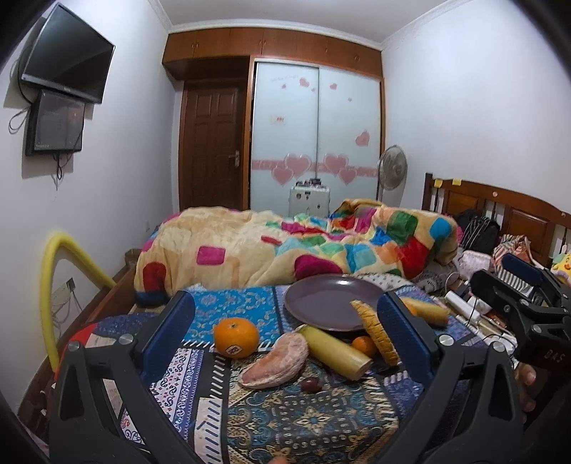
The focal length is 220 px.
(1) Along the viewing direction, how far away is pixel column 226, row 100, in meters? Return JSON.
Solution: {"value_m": 2.425}
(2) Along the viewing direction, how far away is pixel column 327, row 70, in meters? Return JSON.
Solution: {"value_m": 1.940}
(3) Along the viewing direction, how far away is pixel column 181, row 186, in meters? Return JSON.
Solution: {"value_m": 2.653}
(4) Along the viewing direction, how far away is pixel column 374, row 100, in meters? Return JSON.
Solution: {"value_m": 2.091}
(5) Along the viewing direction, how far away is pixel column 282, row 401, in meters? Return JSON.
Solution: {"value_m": 0.189}
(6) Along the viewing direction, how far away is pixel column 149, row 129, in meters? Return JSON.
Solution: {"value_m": 1.742}
